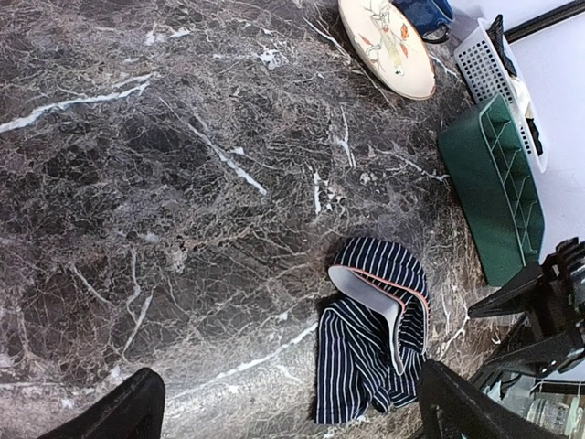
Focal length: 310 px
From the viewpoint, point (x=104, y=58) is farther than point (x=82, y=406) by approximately 0.041 m.
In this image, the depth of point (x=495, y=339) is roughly 0.477 m.
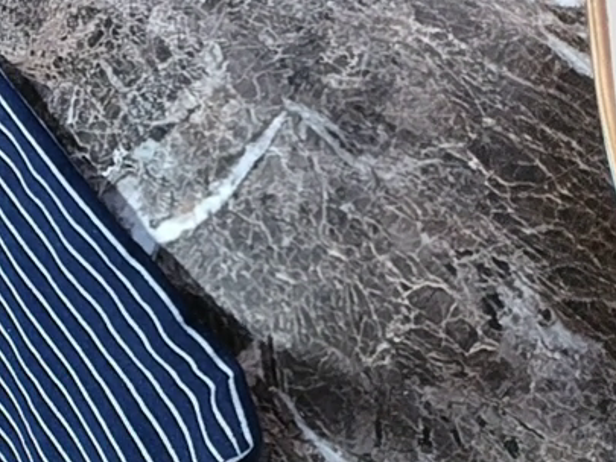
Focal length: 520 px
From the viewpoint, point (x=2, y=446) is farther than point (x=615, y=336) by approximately 0.030 m.
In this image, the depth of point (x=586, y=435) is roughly 0.103 m.
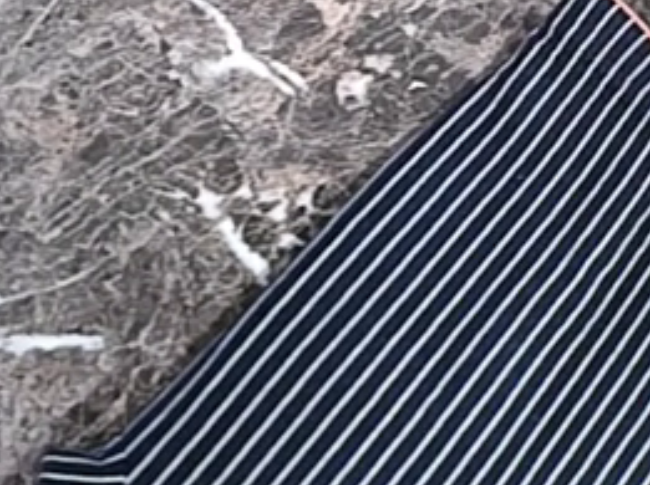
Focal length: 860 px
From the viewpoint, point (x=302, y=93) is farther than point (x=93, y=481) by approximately 0.061 m.
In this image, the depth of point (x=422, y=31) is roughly 0.311 m.
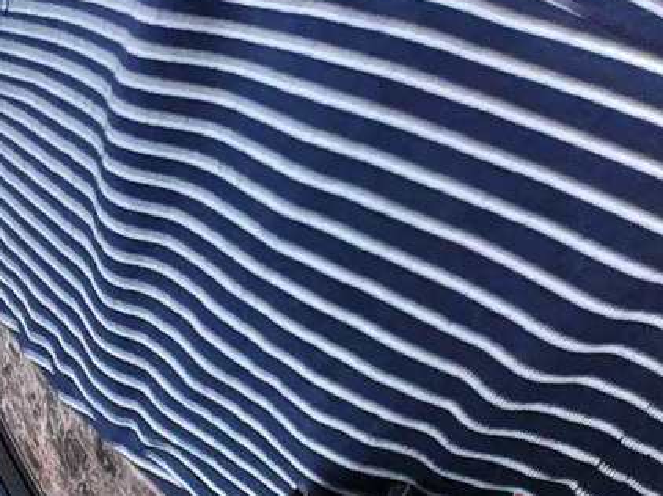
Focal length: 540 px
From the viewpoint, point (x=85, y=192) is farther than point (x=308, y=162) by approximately 0.034 m.
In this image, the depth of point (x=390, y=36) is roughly 0.078 m.
